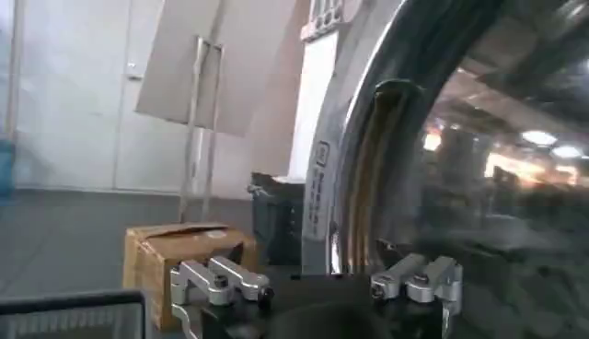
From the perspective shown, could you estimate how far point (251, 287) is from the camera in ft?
0.424

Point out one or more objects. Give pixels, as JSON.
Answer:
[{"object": "dryer door", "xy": [367, 138]}]
